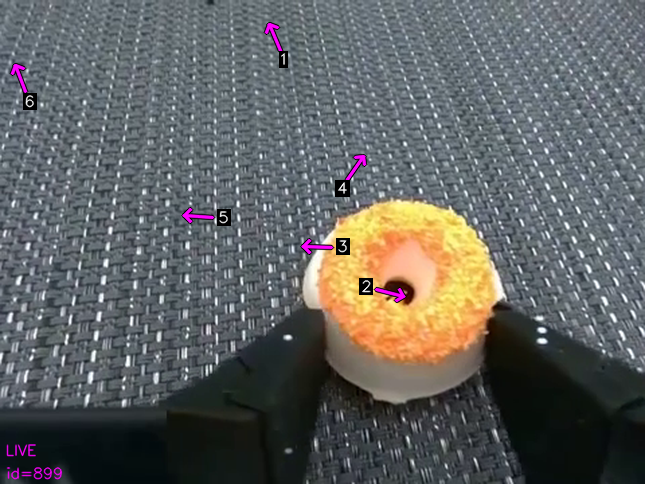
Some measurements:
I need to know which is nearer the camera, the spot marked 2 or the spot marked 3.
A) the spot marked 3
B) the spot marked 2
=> B)
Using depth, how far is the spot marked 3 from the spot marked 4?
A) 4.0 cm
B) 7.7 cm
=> A)
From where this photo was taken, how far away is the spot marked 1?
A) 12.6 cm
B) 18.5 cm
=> B)
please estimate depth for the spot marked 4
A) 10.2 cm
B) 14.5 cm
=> B)
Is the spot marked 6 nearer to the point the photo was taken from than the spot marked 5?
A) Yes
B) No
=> B)
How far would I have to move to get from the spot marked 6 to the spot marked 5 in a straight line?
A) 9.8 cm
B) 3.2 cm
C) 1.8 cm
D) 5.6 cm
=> A)
